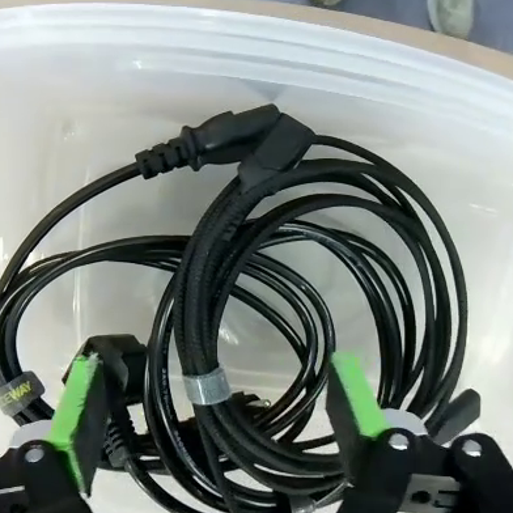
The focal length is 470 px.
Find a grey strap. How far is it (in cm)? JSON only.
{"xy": [208, 389], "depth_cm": 16.8}
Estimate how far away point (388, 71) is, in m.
0.12
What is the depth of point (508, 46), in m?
0.97
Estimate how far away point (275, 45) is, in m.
0.11
